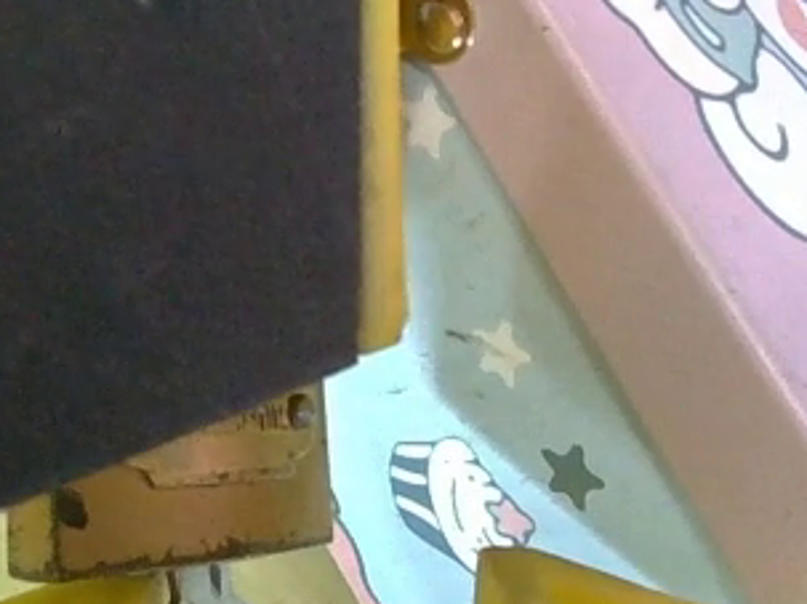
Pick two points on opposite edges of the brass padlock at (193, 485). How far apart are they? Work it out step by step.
Actual span ≈ 2.6 cm
Edge pixels: (11, 516), (326, 464)
Span in the image = √((326 - 11)² + (516 - 464)²) = 319 px
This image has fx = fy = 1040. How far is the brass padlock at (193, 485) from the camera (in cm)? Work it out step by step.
Distance = focal length × actual span / span in the image = 1040 × 2.6 / 319 = 8.5 cm
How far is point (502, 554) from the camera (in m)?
0.087
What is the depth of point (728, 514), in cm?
8.5
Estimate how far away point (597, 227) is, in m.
0.084
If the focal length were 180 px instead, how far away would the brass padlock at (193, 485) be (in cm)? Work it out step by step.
Distance = focal length × actual span / span in the image = 180 × 2.6 / 319 = 1.5 cm
